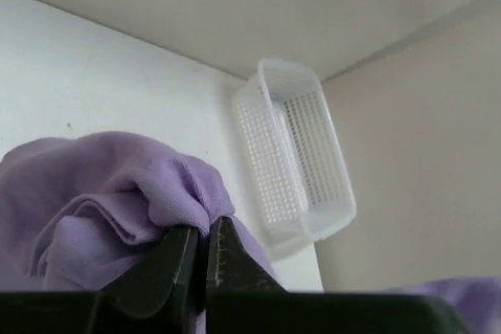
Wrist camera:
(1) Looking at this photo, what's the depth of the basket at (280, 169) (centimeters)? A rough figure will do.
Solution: 73
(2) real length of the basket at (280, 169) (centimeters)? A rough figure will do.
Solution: 34
